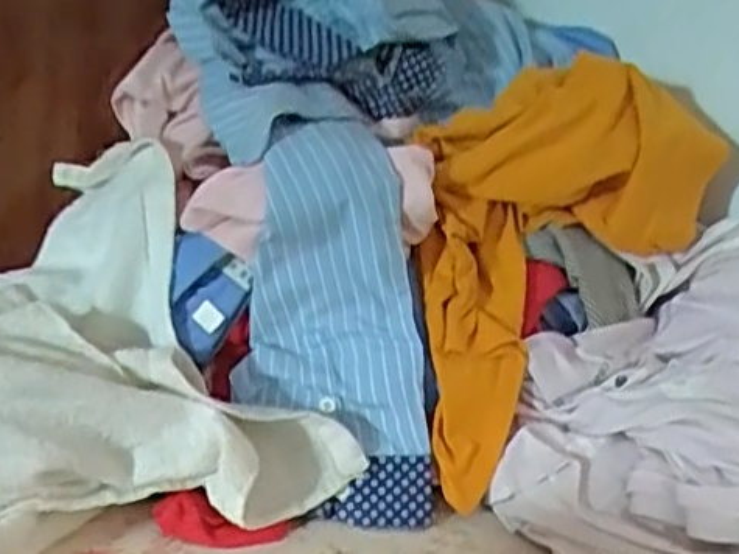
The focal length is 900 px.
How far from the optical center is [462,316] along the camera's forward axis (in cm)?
62.7

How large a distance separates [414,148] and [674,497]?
0.29 metres

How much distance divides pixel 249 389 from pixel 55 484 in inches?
5.72

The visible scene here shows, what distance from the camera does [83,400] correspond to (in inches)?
21.29

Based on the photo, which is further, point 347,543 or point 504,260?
point 504,260

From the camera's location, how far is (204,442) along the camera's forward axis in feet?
1.83

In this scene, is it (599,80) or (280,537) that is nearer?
(280,537)

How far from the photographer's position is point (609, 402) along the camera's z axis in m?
0.63

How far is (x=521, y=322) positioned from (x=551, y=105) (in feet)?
0.55

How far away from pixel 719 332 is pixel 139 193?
0.44m

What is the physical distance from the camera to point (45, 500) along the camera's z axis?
20.63 inches

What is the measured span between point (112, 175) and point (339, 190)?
0.19 m

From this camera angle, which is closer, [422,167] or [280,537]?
[280,537]

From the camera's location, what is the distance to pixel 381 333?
24.39 inches

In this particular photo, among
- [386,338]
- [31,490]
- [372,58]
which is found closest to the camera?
[31,490]

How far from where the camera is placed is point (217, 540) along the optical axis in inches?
21.55

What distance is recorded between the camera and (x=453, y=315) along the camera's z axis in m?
0.63

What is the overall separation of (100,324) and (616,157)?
39.4cm

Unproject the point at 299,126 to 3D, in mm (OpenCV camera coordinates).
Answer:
(-48, -104, 626)

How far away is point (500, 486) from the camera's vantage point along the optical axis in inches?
23.74

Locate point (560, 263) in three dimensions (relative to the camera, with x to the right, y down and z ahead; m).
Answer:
(0.144, -0.010, 0.682)

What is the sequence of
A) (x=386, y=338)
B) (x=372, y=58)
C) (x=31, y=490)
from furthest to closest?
(x=372, y=58), (x=386, y=338), (x=31, y=490)

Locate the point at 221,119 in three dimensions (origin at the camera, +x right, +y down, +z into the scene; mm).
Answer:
(-110, -117, 670)
